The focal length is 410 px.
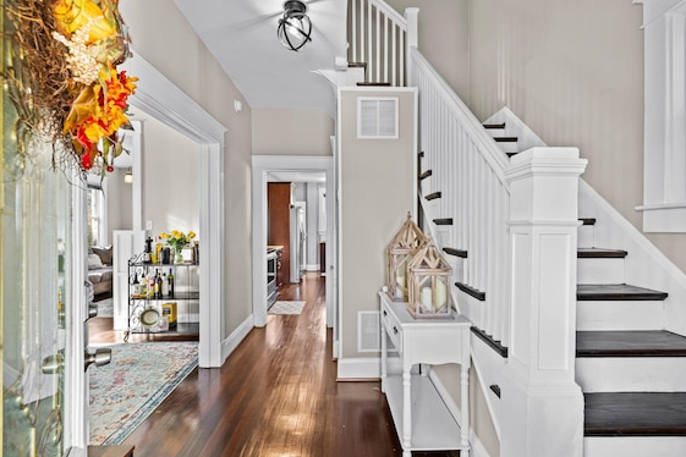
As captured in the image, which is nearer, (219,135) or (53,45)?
(53,45)

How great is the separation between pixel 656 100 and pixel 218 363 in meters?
3.72

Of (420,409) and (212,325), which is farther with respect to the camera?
(212,325)

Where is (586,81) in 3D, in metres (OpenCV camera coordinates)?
(1.49, -0.90, 2.50)

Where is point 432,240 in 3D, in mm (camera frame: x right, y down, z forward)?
(646, 85, 2949)

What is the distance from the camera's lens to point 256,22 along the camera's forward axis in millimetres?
3181

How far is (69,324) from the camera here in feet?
3.13

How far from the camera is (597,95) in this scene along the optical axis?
7.89ft

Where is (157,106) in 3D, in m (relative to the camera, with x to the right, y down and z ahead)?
(-1.15, -0.76, 2.57)

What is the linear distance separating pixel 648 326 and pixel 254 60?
360cm

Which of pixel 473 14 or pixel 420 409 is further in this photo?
pixel 473 14

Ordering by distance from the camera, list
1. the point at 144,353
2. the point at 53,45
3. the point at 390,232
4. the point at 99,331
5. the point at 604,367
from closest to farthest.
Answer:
the point at 53,45
the point at 604,367
the point at 390,232
the point at 144,353
the point at 99,331

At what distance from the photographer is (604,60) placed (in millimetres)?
2346

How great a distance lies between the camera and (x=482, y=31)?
161 inches

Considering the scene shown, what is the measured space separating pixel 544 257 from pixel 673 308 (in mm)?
1117

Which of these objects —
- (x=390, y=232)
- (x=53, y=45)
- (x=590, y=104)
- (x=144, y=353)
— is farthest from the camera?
(x=144, y=353)

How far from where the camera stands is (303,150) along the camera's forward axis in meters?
5.04

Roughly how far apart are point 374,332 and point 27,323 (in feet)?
9.79

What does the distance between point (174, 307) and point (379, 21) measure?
3902 millimetres

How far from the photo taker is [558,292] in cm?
120

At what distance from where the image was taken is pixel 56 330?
2.89 ft

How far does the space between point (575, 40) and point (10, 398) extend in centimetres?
317

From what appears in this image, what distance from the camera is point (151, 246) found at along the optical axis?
4975 mm
